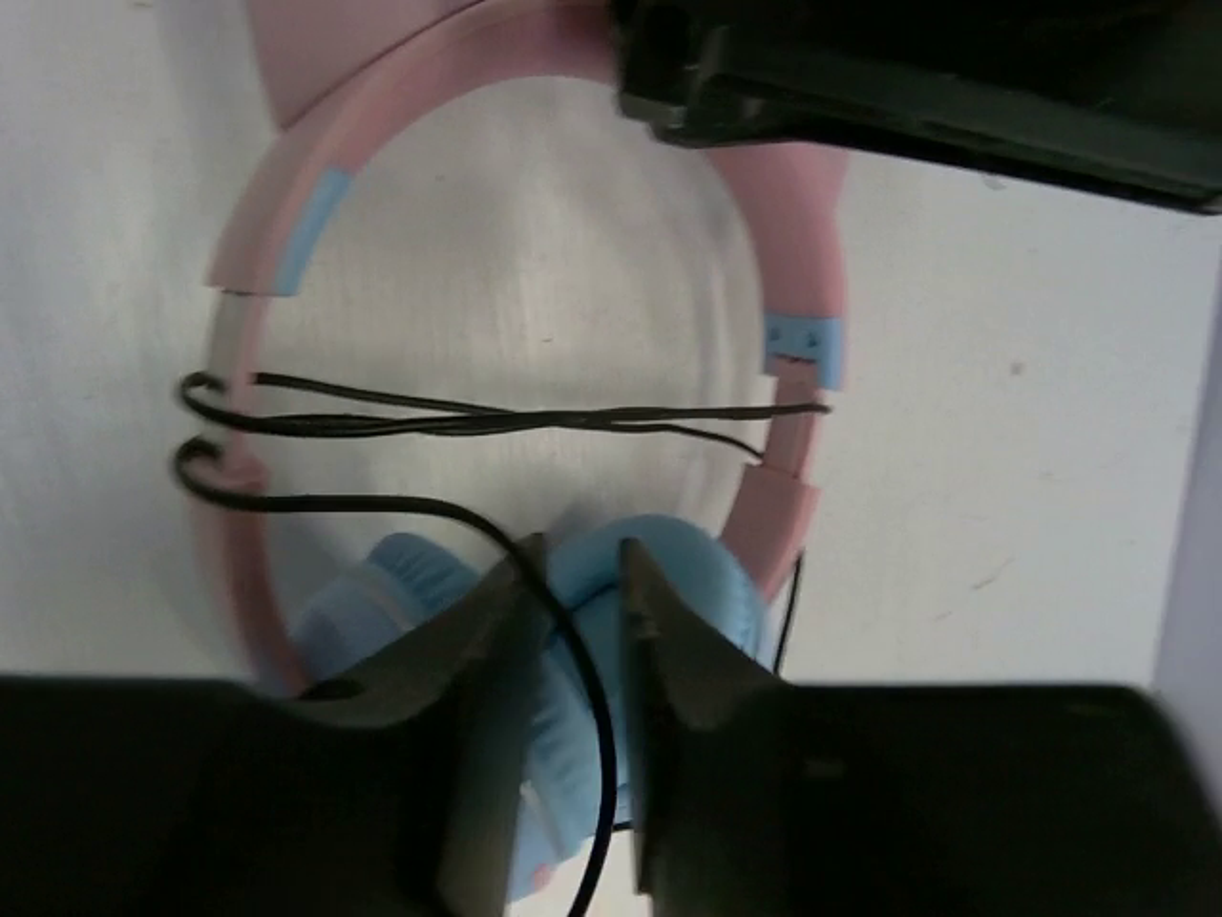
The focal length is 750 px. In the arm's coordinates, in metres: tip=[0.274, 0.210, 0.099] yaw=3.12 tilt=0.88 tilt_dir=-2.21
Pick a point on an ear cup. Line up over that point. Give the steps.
Ear cup: pixel (409, 577)
Spot straight below the gripper: (429, 478)
Gap right in the picture ≈ -0.027 m
Gap up in the picture ≈ -0.007 m
Picture right, in the arm's axes = (cos(yaw), sin(yaw)) = (cos(3.12), sin(3.12)) = (-1.000, 0.022)
Picture up, in the arm's axes = (-sin(yaw), cos(yaw)) = (-0.022, -1.000)
Move = gap right × picture right + gap up × picture up = -0.027 × (-1.000, 0.022) + (-0.007) × (-0.022, -1.000) = (0.027, 0.006) m
New position = tip + move = (0.274, 0.210) + (0.027, 0.006) = (0.301, 0.216) m
Distance to move = √(0.027² + 0.006²) = 0.028 m
Already lined up (within 0.02 m)? 0.028 ≥ 0.02, so no
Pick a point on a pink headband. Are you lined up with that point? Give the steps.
Pink headband: pixel (350, 77)
Spot straight below the gripper: (429, 478)
Gap right in the picture ≈ -0.036 m
Gap up in the picture ≈ 0.085 m
Picture right, in the arm's axes = (cos(yaw), sin(yaw)) = (cos(3.12), sin(3.12)) = (-1.000, 0.022)
Picture up, in the arm's axes = (-sin(yaw), cos(yaw)) = (-0.022, -1.000)
Move = gap right × picture right + gap up × picture up = -0.036 × (-1.000, 0.022) + 0.085 × (-0.022, -1.000) = (0.034, -0.086) m
New position = tip + move = (0.274, 0.210) + (0.034, -0.086) = (0.308, 0.124) m
Distance to move = √(0.034² + (-0.086)²) = 0.092 m
Lined up (within 0.02 m)? 0.092 ≥ 0.02, so no
